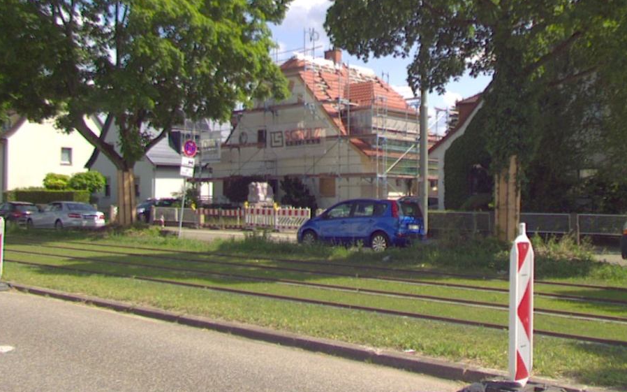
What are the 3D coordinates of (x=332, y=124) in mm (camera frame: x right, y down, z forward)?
(1055, -3867, 38541)

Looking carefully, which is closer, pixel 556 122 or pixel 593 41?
pixel 593 41

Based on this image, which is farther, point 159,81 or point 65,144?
point 65,144

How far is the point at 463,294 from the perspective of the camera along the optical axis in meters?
11.2

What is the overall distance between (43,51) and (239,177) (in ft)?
63.4

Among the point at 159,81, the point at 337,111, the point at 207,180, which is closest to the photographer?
the point at 159,81

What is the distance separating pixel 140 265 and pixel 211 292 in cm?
587

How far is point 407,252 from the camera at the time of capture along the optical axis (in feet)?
57.1

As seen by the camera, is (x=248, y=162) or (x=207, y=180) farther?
(x=207, y=180)

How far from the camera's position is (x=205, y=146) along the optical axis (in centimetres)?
4478

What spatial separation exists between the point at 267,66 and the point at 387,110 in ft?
35.0

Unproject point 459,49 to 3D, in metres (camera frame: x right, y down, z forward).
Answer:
(3.97, -3.83, 18.59)

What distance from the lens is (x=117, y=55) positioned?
2731cm

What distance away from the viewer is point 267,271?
1508 cm

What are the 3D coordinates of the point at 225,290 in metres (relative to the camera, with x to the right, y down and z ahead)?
(-1.45, 1.51, 11.63)

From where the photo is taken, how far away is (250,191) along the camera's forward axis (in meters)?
37.0

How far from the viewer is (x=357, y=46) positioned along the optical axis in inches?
751

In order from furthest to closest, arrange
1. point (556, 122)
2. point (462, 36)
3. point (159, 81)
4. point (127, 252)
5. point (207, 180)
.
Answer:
point (207, 180) → point (159, 81) → point (556, 122) → point (127, 252) → point (462, 36)

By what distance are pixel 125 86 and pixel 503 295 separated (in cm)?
1693

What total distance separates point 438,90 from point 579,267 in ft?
23.8

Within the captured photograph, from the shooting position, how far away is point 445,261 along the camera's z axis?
15342 millimetres

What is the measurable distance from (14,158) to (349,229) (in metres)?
50.4

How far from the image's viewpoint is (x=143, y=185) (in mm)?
51170
